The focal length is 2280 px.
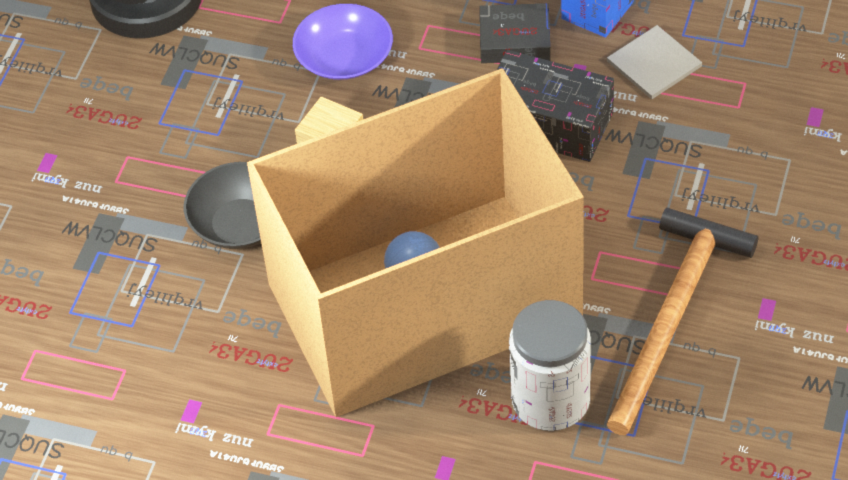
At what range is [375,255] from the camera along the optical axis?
2.618 metres

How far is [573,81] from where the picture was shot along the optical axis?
2.683m

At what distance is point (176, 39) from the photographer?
111.95 inches

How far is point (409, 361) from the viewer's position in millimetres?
2469

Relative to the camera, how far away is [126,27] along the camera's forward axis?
283.0cm

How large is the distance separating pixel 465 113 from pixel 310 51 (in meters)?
0.358

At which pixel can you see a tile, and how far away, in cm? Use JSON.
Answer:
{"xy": [654, 62], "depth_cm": 277.0}

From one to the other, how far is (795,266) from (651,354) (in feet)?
0.714

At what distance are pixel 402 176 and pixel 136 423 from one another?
40.2 cm

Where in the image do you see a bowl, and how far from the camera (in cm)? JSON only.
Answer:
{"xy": [223, 207], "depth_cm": 267.1}

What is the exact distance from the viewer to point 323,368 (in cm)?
244.7

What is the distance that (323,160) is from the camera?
8.113 feet

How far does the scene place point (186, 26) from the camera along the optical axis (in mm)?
2856

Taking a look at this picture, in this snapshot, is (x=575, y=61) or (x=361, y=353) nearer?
(x=361, y=353)

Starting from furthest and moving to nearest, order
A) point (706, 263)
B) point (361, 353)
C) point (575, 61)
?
point (575, 61), point (706, 263), point (361, 353)

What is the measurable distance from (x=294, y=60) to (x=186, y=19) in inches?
6.01

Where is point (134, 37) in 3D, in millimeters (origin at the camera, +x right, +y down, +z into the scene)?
(-361, -252, 2842)

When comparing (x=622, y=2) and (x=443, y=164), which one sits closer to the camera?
(x=443, y=164)

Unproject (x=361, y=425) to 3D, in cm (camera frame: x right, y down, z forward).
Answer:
(-6.8, 20.2, 248.2)
